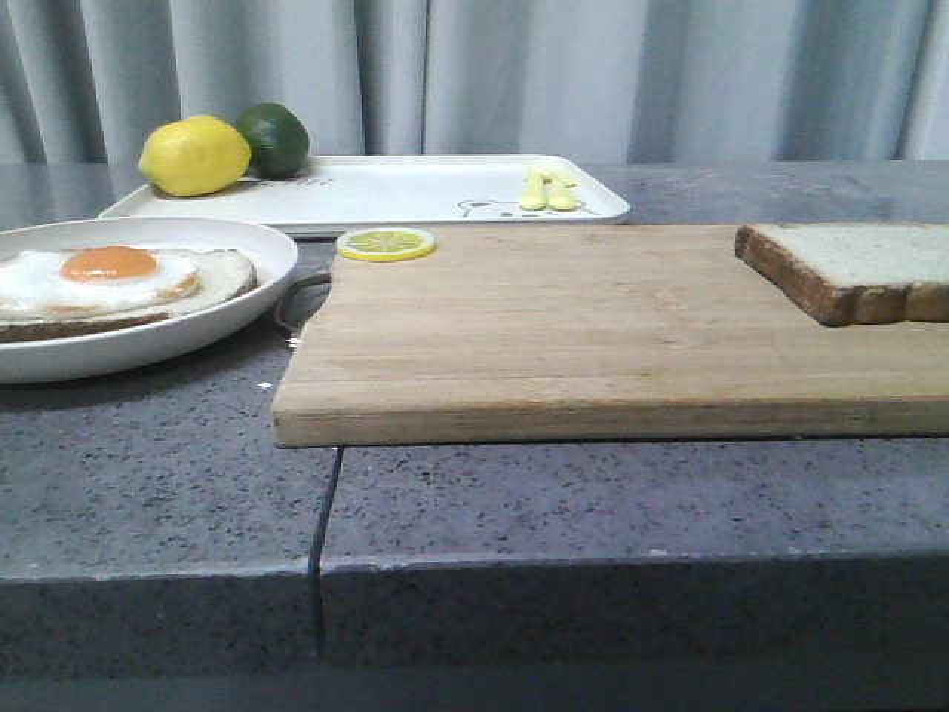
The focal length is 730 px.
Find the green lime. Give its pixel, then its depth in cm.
(278, 141), 65.0 cm
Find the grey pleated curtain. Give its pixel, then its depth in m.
(83, 82), 0.852 m
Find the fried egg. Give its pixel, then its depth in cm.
(77, 279), 33.9 cm
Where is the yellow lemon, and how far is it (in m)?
(186, 156), 0.583 m
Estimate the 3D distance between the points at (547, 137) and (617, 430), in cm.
63.7
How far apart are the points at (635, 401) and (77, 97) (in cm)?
84.5
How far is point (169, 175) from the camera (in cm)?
58.3
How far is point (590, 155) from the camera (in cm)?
81.3
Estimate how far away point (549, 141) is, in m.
0.83
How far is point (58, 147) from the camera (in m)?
0.78
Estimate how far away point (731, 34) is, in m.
0.80
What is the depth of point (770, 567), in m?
0.21
